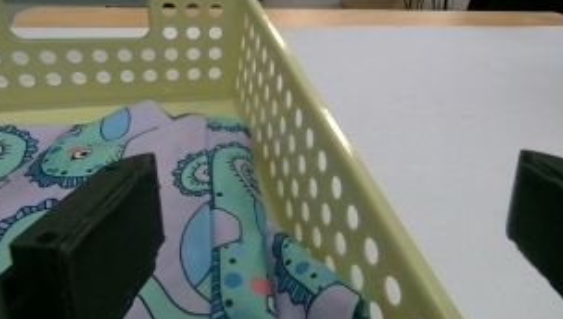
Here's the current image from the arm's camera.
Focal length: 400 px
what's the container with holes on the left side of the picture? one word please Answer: basket
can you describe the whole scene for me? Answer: a yellow-green plastic basket with round holes sits on a white surface, with a crumpled lilac fabric inside it printed with teal seahorse-like creatures. two black gripper fingers are spread apart at the left and right edges. a strip of light wood runs along the far edge of the white surface.
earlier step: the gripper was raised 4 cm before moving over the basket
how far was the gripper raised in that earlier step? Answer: 4 cm
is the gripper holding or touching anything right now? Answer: no, the jaws are open and there's nothing held between them.
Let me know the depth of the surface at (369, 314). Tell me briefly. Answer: Seen from the camera, the surface at (369, 314) lies at a depth of 13.8 cm.
